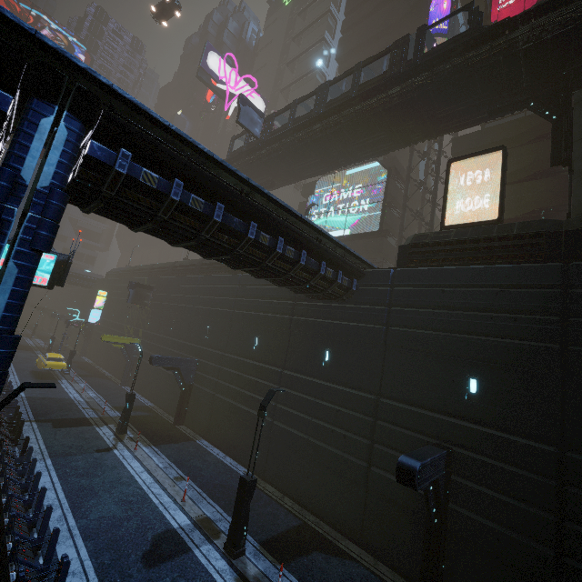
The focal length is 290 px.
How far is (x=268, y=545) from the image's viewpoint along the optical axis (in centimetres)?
1102

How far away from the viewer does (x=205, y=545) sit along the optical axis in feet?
34.2

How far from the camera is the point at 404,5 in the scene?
3288cm

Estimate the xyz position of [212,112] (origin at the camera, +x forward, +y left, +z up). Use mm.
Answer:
(69625, 18821, 42754)

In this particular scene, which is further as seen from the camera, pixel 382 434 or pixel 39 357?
pixel 39 357

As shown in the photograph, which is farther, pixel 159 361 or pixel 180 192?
pixel 159 361

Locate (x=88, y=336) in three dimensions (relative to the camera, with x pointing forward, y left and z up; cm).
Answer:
(4275, 2972, -661)

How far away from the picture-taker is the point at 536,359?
970cm

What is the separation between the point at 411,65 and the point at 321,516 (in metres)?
24.2

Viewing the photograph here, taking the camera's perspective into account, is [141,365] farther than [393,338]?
Yes

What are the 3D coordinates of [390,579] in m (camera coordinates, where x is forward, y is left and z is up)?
(10.45, -3.58, -10.37)

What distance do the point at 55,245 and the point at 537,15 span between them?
318 ft

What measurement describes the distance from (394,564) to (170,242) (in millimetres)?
14587

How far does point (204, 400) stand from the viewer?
21.2 metres

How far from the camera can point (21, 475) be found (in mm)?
12070

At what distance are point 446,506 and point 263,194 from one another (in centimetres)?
1243

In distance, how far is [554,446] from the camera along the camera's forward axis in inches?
360

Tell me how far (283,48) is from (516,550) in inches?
2975

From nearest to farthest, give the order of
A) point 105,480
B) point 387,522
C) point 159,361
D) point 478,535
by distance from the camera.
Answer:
1. point 478,535
2. point 387,522
3. point 105,480
4. point 159,361

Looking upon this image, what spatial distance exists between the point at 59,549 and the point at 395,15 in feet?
166

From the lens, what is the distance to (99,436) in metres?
17.5

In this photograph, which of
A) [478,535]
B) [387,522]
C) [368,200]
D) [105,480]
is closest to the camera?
[478,535]

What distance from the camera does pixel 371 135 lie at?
2114cm
